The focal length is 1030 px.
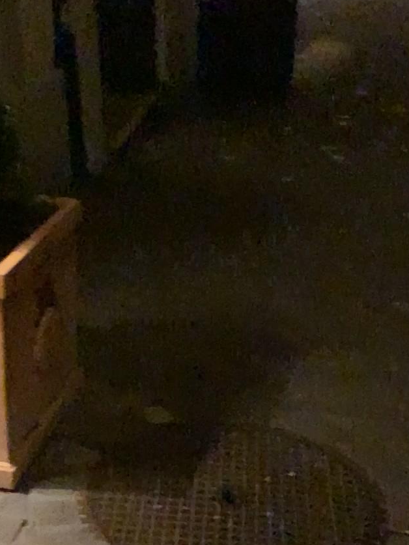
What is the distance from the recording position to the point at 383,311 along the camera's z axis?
350cm

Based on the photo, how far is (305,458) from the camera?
260cm

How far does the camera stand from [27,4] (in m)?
4.25

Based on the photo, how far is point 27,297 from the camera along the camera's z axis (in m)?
2.44

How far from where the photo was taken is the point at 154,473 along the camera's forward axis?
2.52 m

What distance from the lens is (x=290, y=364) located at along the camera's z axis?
3.09 meters

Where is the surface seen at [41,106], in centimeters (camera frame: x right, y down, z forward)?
(-69, -69, 438)

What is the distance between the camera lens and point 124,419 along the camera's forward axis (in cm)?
275

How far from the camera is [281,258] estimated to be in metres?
4.00

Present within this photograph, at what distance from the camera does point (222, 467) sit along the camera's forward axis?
2555 mm
